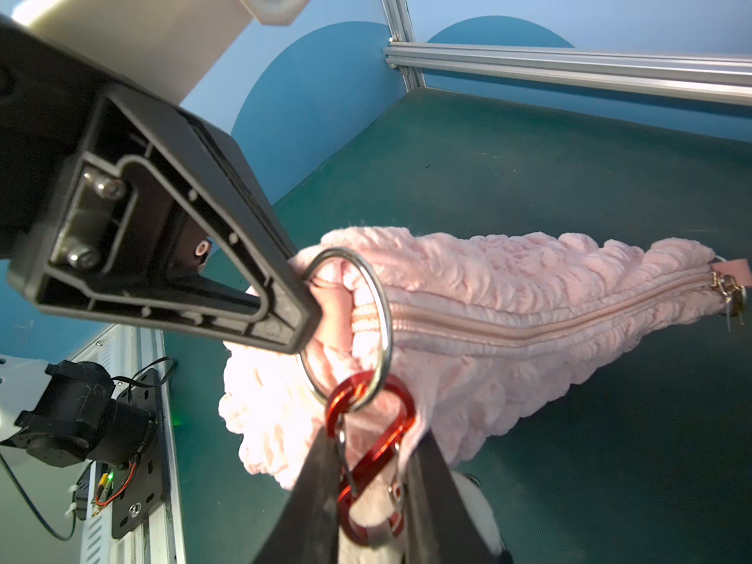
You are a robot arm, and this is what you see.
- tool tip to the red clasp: 0.032 meters.
